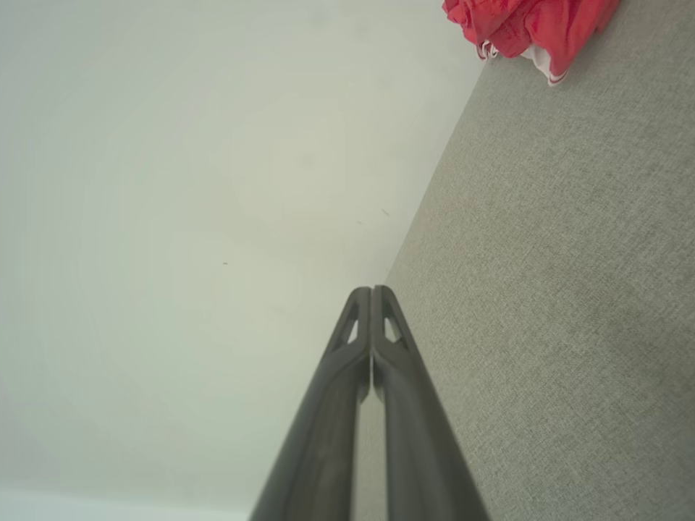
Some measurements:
greater camera distance (point (x=589, y=475), point (x=471, y=122)) = point (x=471, y=122)
depth to point (x=471, y=438) (inches) = 8.7
point (x=520, y=156) depth estimate (inches) = 10.5
point (x=343, y=88) to point (x=620, y=359) depth separation (inches) = 15.5
point (x=628, y=483) distance from lens (inches) = 4.9
spatial distance point (x=620, y=359) to point (x=471, y=438) (inches) = 4.5
